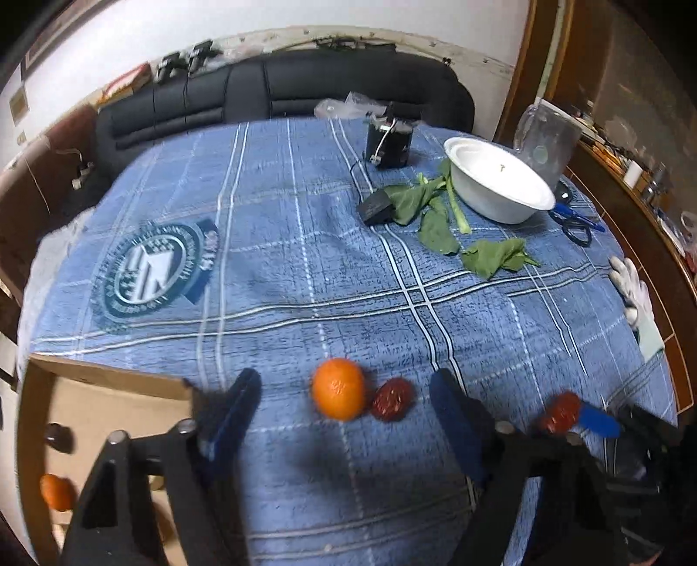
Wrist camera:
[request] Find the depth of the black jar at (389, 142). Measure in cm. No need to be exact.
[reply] 27cm
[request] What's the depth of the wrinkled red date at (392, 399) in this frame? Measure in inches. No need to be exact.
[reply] 6in
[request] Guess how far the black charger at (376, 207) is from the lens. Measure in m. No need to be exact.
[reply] 0.23m
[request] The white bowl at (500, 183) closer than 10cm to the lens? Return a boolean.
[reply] false
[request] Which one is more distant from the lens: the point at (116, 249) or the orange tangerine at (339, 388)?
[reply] the point at (116, 249)
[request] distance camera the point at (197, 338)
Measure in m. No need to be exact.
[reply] 0.17m
